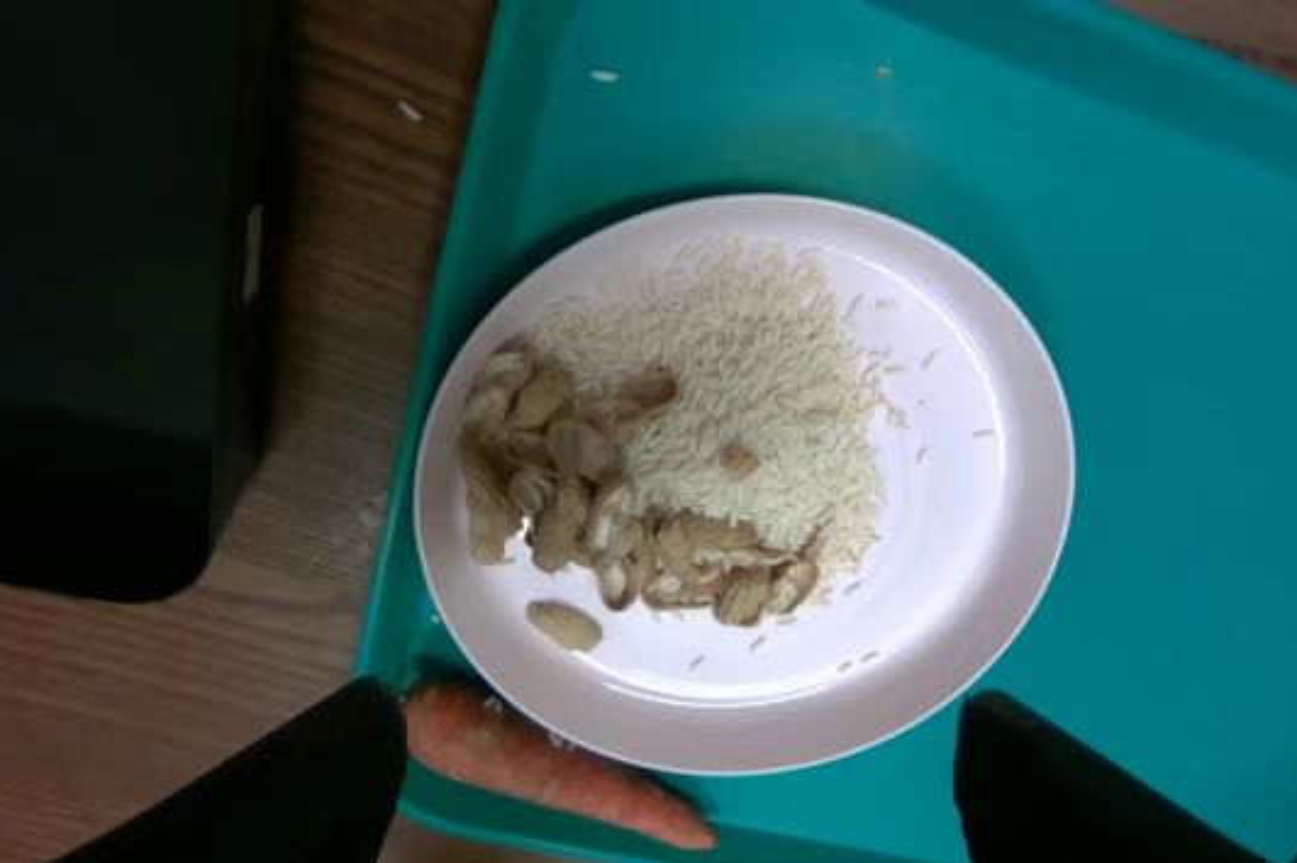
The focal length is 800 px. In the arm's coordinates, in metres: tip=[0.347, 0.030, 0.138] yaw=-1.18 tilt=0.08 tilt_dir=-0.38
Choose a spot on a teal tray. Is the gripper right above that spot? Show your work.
Teal tray: pixel (1208, 223)
Where the gripper would land: (654, 378)
Error right in the picture: about 0.153 m
Error up in the picture: about 0.041 m
Picture right, in the arm's axes = (cos(yaw), sin(yaw)) = (cos(-1.18), sin(-1.18)) = (0.381, -0.925)
Picture up, in the arm's axes = (-sin(yaw), cos(yaw)) = (0.925, 0.381)
Move = error right * picture right + error up * picture up = 0.153 * (0.381, -0.925) + 0.041 * (0.925, 0.381) = (0.096, -0.126) m
New position = tip + move = (0.347, 0.030) + (0.096, -0.126) = (0.443, -0.096) m
Distance to move = sqrt(0.096^2 + (-0.126)^2) = 0.158 m
Lined up (within 0.02 m)? 0.158 >= 0.02, so no
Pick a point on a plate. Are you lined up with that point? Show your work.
Plate: pixel (791, 698)
Where the gripper would land: (654, 378)
Error right in the picture: about 0.046 m
Error up in the picture: about -0.119 m
Picture right, in the arm's axes = (cos(yaw), sin(yaw)) = (cos(-1.18), sin(-1.18)) = (0.381, -0.925)
Picture up, in the arm's axes = (-sin(yaw), cos(yaw)) = (0.925, 0.381)
Move = error right * picture right + error up * picture up = 0.046 * (0.381, -0.925) + (-0.119) * (0.925, 0.381) = (-0.093, -0.088) m
New position = tip + move = (0.347, 0.030) + (-0.093, -0.088) = (0.254, -0.058) m
Distance to move = sqrt((-0.093)^2 + (-0.088)^2) = 0.128 m
Lined up (within 0.02 m)? 0.128 >= 0.02, so no
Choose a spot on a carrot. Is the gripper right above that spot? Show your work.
Carrot: pixel (476, 742)
Where the gripper would land: (654, 378)
Error right in the picture: about -0.059 m
Error up in the picture: about -0.124 m
Picture right, in the arm's axes = (cos(yaw), sin(yaw)) = (cos(-1.18), sin(-1.18)) = (0.381, -0.925)
Picture up, in the arm's axes = (-sin(yaw), cos(yaw)) = (0.925, 0.381)
Move = error right * picture right + error up * picture up = -0.059 * (0.381, -0.925) + (-0.124) * (0.925, 0.381) = (-0.137, 0.007) m
New position = tip + move = (0.347, 0.030) + (-0.137, 0.007) = (0.210, 0.037) m
Distance to move = sqrt((-0.137)^2 + 0.007^2) = 0.137 m
Lined up (within 0.02 m)? 0.137 >= 0.02, so no
